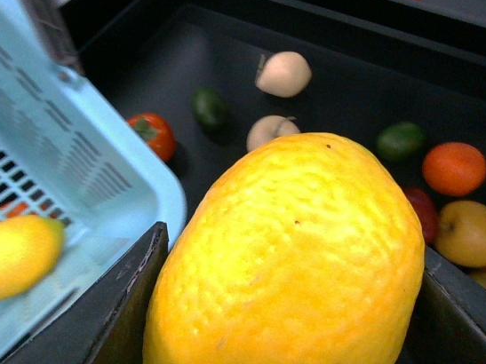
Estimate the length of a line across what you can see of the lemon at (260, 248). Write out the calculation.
Physical size ≈ 5.4 cm
Endpoints: (172, 248), (424, 248)
Size in the image = 424 - 172 = 252 px
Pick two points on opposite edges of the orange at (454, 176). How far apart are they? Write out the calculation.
Physical size ≈ 8.1 cm
Endpoints: (454, 142), (454, 195)
Size in the image = 195 - 142 = 53 px
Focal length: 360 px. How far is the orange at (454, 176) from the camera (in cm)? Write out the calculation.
Depth = focal length × physical size / size in the image = 360 × 8.1 / 53 = 55.0 cm
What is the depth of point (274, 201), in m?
0.069
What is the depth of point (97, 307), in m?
0.065
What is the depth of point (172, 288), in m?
0.071
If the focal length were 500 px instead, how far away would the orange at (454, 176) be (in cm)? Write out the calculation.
Depth = focal length × physical size / size in the image = 500 × 8.1 / 53 = 76.4 cm
